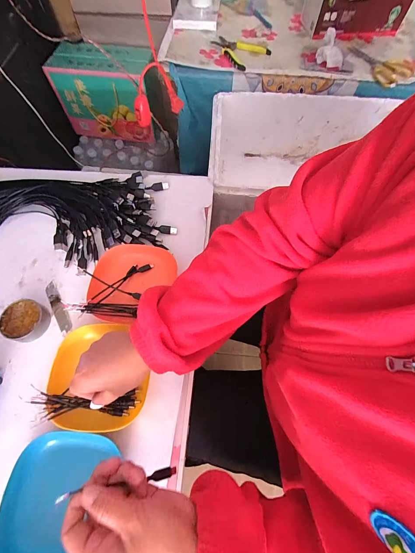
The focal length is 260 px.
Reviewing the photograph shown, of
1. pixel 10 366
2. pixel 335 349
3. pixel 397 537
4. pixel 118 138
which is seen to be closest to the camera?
pixel 397 537

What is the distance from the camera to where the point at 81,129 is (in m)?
0.954

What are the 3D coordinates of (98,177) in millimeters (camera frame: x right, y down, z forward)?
(-230, -208, 547)

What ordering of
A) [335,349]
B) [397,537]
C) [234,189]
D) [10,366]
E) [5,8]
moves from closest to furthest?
[397,537] < [335,349] < [10,366] < [234,189] < [5,8]

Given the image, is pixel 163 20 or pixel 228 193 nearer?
pixel 228 193

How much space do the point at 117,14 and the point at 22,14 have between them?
0.807 ft

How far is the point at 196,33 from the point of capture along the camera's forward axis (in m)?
0.728

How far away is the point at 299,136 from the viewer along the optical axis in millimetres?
778

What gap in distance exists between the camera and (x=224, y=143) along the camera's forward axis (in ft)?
2.670

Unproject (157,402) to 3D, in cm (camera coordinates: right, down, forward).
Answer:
(-7.3, 18.3, 38.2)

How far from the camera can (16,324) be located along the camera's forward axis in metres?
0.415

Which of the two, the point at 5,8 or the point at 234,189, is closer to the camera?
the point at 234,189

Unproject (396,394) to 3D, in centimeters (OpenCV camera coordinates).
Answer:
(13.5, 8.4, 18.8)

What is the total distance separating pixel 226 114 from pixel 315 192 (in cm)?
60.2

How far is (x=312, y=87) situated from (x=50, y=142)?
31.17 inches

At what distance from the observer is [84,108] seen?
888mm

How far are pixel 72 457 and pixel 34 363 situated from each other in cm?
15.3

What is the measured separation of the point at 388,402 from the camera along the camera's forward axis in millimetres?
188

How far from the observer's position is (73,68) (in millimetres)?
796

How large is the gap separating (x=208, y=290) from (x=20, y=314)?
32.0 cm

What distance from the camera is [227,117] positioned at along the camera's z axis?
29.20 inches

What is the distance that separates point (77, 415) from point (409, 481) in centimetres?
35.5

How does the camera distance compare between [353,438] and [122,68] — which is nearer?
[353,438]
